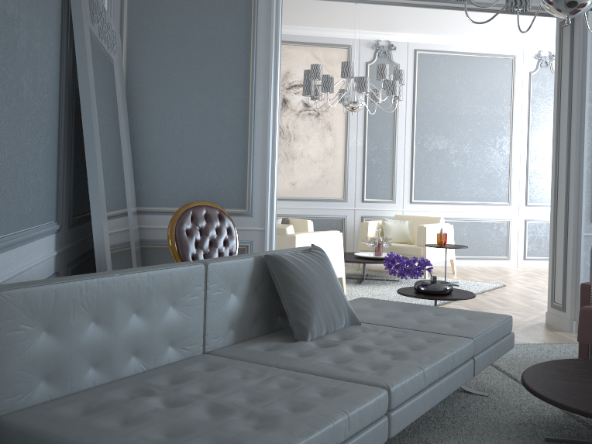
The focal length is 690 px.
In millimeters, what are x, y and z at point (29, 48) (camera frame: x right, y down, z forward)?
(-838, -547, 2163)

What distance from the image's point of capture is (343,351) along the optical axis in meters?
2.43

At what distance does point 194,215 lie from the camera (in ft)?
12.9

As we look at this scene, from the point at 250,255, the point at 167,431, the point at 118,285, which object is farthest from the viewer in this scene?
the point at 250,255

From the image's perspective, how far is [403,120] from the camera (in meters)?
8.08

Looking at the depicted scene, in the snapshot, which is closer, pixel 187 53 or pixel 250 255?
pixel 250 255

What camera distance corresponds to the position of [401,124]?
809cm

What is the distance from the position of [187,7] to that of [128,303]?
2.58 meters

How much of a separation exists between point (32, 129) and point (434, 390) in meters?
1.58

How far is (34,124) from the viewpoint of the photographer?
7.42 feet

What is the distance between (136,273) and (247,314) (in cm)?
61

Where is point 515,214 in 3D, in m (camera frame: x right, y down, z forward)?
(2.69, -0.09, 8.35)

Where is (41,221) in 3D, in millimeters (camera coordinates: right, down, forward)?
(-883, -4, 2416)

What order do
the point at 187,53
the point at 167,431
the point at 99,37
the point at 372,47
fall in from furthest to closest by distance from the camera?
the point at 372,47 → the point at 187,53 → the point at 99,37 → the point at 167,431

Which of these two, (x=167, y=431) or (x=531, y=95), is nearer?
(x=167, y=431)

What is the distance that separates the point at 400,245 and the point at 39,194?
518cm

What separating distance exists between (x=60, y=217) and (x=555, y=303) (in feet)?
11.5

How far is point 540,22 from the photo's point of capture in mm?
7206

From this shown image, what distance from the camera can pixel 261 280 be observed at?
266cm

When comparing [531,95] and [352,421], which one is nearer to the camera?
[352,421]

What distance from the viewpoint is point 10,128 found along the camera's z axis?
78.1 inches

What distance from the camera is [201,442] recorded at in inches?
61.9

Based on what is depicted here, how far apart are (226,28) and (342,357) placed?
2.53 meters
